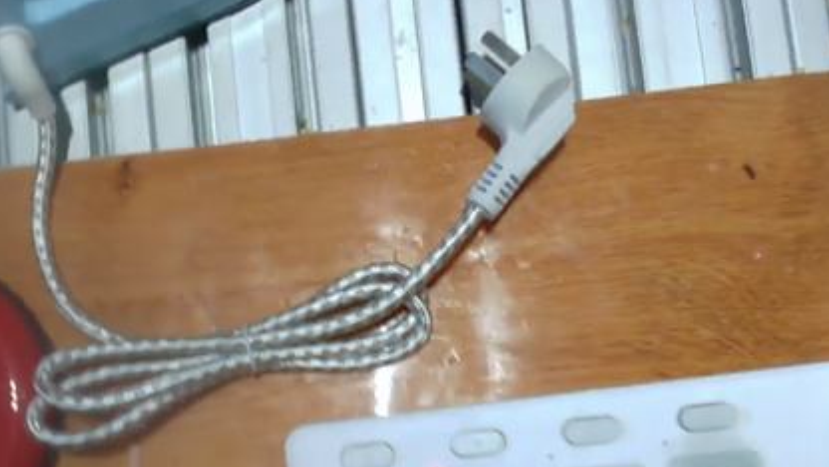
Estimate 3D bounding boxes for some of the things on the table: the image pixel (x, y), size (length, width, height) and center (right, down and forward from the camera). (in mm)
1. white power plug: [527, 100]; [83, 39, 38]; [40, -46, 373] mm

